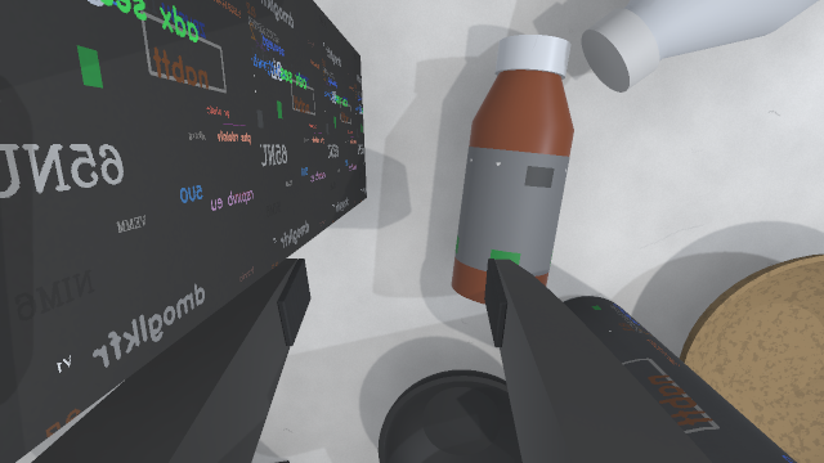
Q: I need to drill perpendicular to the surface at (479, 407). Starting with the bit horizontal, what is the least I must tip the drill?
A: Roughly 90 degrees.
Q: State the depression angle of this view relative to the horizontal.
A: Roughly 78 degrees.
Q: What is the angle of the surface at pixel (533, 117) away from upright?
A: Roughly 68 degrees.
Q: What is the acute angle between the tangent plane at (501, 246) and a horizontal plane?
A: Roughly 13 degrees.
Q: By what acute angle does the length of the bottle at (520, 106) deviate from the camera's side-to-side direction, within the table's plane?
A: Roughly 84 degrees.
